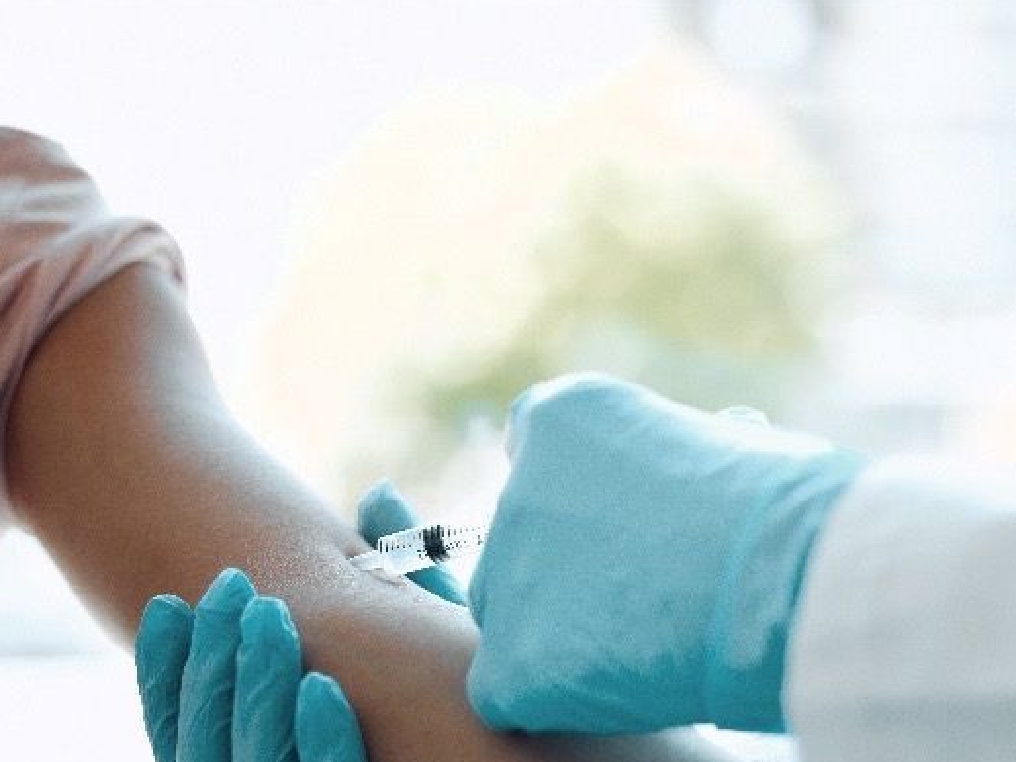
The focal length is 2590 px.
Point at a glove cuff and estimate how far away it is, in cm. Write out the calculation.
Location: (766, 594)
Opposite edges: (721, 725), (813, 457)
Apparent span = √((813 - 721)² + (725 - 457)²) = 283 px
Physical span ≈ 8.6 cm
Distance = focal length · physical span / apparent span = 2590 · 8.6 / 283 = 78.7 cm
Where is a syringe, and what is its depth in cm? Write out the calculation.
Location: (417, 549)
Opposite edges: (351, 563), (484, 531)
Apparent span = √((484 - 351)² + (563 - 531)²) = 137 px
Physical span ≈ 5.1 cm
Distance = focal length · physical span / apparent span = 2590 · 5.1 / 137 = 96.4 cm
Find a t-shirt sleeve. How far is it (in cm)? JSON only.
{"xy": [47, 273], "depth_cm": 97.1}
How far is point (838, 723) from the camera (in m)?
0.734
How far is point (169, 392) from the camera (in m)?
0.973
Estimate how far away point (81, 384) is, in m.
0.970
